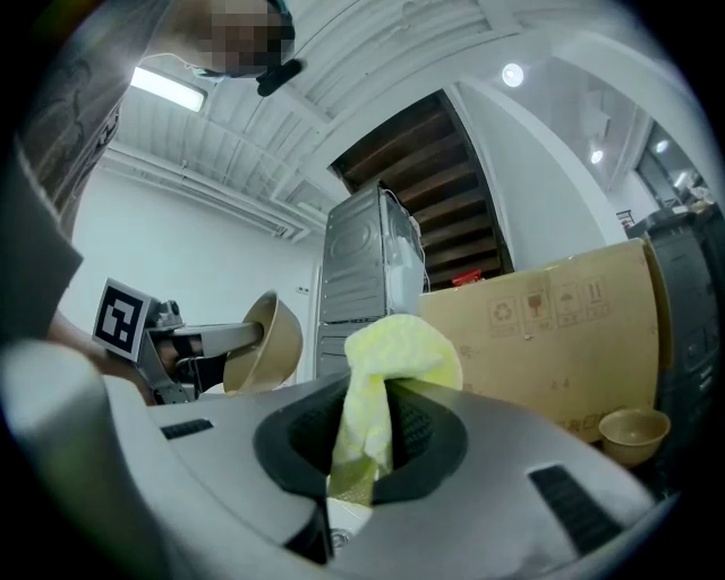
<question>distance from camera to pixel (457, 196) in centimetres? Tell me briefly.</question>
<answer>144 cm from the camera.</answer>
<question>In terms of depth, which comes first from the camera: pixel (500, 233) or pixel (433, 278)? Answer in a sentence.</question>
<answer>That's pixel (500, 233).</answer>
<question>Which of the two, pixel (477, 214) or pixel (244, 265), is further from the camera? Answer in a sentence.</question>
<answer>I think pixel (244, 265).</answer>
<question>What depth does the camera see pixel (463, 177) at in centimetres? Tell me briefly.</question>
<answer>Around 125 cm.</answer>
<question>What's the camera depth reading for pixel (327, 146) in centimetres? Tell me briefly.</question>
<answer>About 126 cm.</answer>
